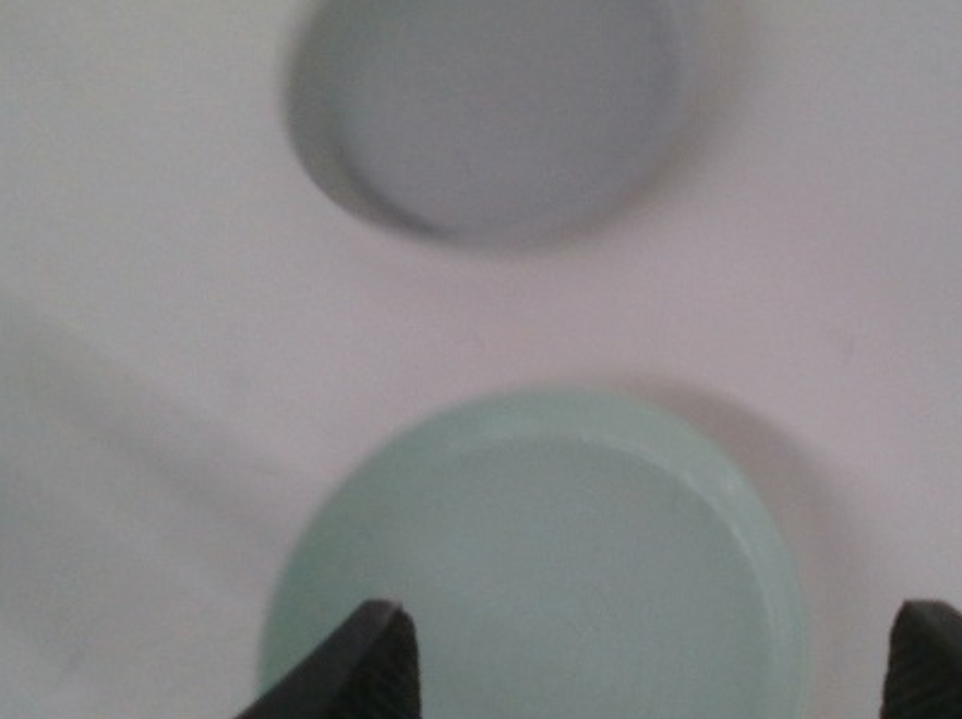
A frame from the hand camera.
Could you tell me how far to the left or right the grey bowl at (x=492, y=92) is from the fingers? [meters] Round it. Something like 0.05 m to the left.
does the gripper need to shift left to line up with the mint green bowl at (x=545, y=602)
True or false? true
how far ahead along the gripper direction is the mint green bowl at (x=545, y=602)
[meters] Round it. About 0.22 m, forward only.
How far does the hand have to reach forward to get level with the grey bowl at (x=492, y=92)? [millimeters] The grey bowl at (x=492, y=92): 396 mm.
